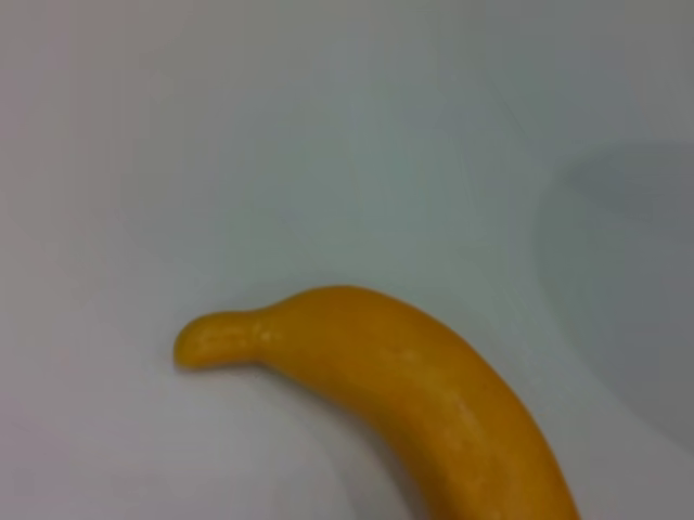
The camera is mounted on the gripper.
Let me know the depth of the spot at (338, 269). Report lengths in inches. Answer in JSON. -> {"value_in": 9.1}
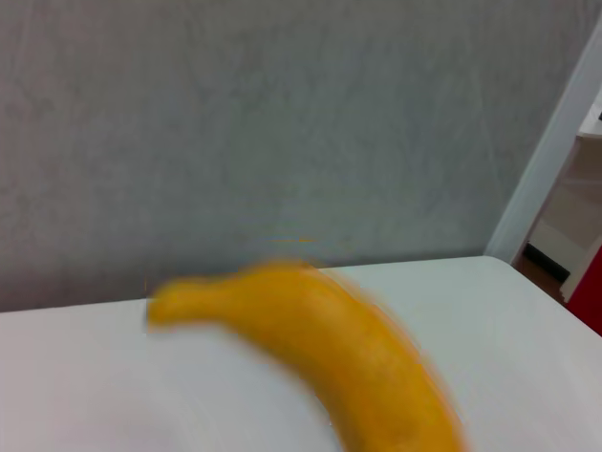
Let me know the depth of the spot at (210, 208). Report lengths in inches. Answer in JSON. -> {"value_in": 22.3}
